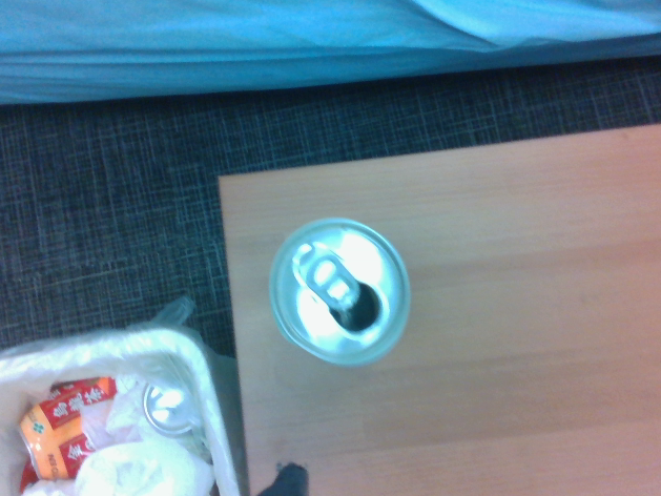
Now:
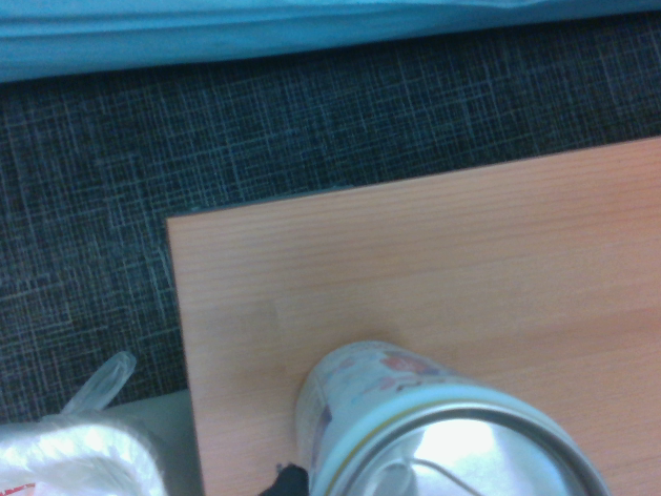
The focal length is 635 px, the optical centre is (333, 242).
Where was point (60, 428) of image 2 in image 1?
[143, 330]
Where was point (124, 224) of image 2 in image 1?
[188, 220]
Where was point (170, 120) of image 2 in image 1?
[229, 138]
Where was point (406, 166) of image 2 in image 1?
hidden
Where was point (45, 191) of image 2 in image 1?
[127, 191]
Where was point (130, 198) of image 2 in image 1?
[194, 199]
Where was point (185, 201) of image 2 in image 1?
hidden
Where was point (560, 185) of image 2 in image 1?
[473, 171]
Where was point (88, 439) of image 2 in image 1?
[162, 338]
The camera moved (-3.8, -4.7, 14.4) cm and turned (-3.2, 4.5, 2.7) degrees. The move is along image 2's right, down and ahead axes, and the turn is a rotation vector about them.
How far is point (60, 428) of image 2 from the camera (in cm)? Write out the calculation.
In image 1: (143, 330)
Lens distortion: small
With the camera's turn undone = (143, 330) rotated by (3.2, -4.5, -2.7) degrees = (92, 306)
Parallax in y = 306 - 428 = -122 px
Pixels from centre = 306 - 242 = 64 px
Depth = (focal length * move down - pixels from centre * move ahead) / parallax = (635 * (-4.7) - 64 * 14.4) / (-122) = (-2984.5 - 921.6) / (-122) = -3906.1 / (-122) = 32.0 cm
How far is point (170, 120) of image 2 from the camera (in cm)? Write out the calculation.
In image 1: (229, 138)
Lens distortion: small
With the camera's turn undone = (229, 138) rotated by (3.2, -4.5, -2.7) degrees = (170, 106)
Parallax in y = 106 - 120 = -14 px
Pixels from centre = 106 - 242 = -136 px
Depth = (focal length * move down - pixels from centre * move ahead) / parallax = (635 * (-4.7) - (-136) * 14.4) / (-14) = (-2984.5 - (-1958.4)) / (-14) = -1026.1 / (-14) = 73.3 cm
